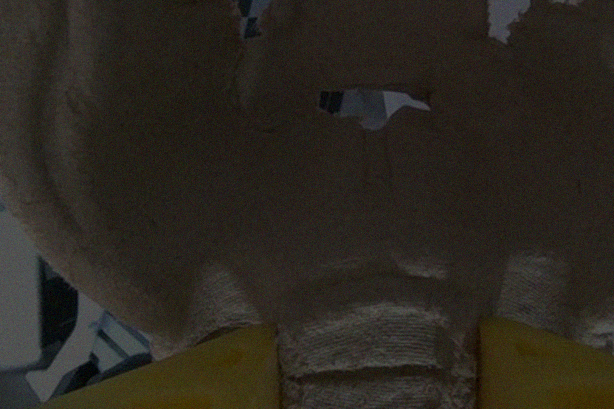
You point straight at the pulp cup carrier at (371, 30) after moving 0.1 cm left and 4.1 cm up.
